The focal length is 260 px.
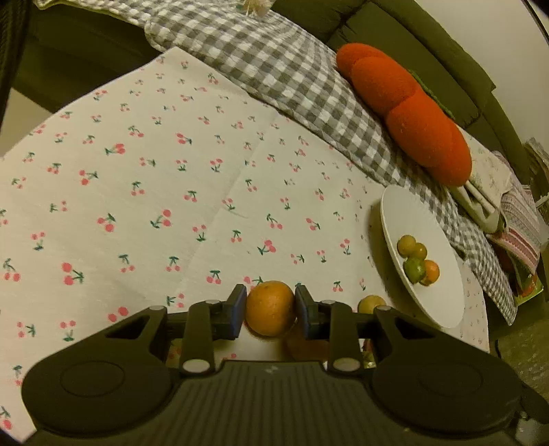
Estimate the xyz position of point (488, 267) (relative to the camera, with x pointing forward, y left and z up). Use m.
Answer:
(0.493, -0.581, -0.097)

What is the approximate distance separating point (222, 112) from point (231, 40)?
133 mm

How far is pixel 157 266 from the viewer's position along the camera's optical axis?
156 millimetres

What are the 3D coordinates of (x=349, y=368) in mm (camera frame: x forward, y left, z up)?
(60, -21, -37)

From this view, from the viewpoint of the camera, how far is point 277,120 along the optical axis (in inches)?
12.70

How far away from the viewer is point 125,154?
0.180 meters

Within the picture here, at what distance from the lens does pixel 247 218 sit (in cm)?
21.6

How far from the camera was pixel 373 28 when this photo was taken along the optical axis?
1.959ft

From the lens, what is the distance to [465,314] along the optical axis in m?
0.371

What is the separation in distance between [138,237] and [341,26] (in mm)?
893

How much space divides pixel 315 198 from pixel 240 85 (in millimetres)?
191

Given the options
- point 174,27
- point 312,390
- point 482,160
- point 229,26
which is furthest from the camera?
point 482,160

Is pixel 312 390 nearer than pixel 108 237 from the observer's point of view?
Yes

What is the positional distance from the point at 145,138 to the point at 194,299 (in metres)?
0.147

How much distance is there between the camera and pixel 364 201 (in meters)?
0.330

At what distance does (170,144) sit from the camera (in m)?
0.210

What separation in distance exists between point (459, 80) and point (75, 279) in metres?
1.093

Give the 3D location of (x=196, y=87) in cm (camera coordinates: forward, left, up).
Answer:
(27.7, 9.3, 18.1)

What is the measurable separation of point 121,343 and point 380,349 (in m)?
0.087

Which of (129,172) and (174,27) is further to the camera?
(174,27)

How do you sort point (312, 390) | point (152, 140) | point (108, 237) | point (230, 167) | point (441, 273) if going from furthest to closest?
point (441, 273) → point (230, 167) → point (152, 140) → point (108, 237) → point (312, 390)

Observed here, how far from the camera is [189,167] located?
20.9 centimetres

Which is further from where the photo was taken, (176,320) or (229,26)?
(229,26)
